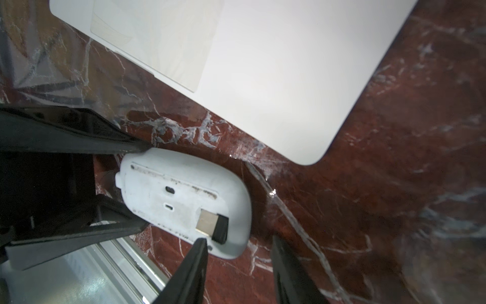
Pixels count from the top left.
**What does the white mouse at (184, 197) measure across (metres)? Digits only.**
0.05

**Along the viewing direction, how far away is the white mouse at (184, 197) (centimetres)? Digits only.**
11

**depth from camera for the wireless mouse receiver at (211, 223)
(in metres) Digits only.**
0.10

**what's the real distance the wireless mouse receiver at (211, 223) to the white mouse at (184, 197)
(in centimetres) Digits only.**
2

